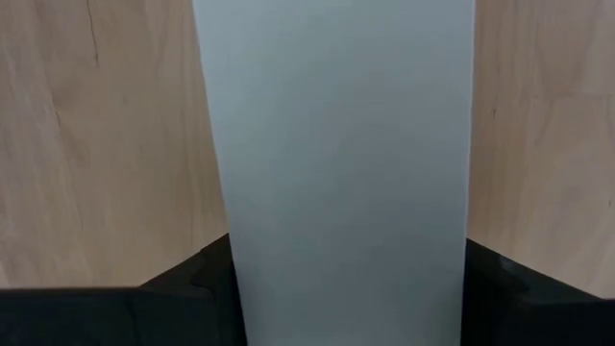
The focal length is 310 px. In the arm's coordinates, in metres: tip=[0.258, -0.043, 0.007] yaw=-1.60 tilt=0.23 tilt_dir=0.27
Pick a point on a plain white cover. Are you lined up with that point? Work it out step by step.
Plain white cover: pixel (335, 173)
Where the gripper would land: (340, 227)
Gap right in the image ≈ -0.003 m
Gap up in the image ≈ 0.025 m
Image right, in the arm's axes = (cos(yaw), sin(yaw)) = (cos(-1.60), sin(-1.60)) = (-0.029, -1.000)
Image up, in the arm's axes = (-sin(yaw), cos(yaw)) = (1.000, -0.029)
Move = gap right × image right + gap up × image up = -0.003 × (-0.029, -1.000) + 0.025 × (1.000, -0.029) = (0.025, 0.002) m
Goal = tip + move = (0.258, -0.043) + (0.025, 0.002) = (0.283, -0.041) m
Length of the move = √(0.025² + 0.002²) = 0.025 m
Lined up (within 0.02 m)? 0.025 ≥ 0.02, so no
